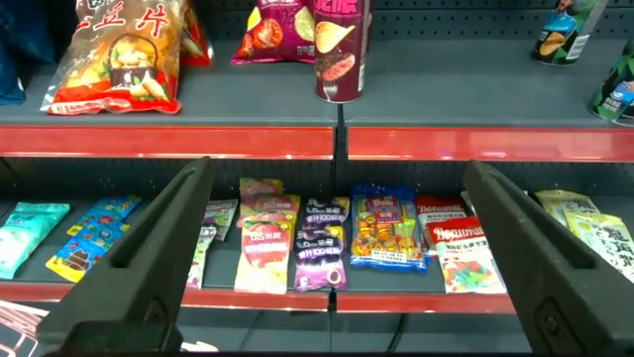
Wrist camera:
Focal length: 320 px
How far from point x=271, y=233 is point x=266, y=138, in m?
0.386 m
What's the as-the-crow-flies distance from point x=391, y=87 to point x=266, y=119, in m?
0.190 m
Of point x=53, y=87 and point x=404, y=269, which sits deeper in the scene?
point x=404, y=269
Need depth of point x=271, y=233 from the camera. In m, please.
0.743 m
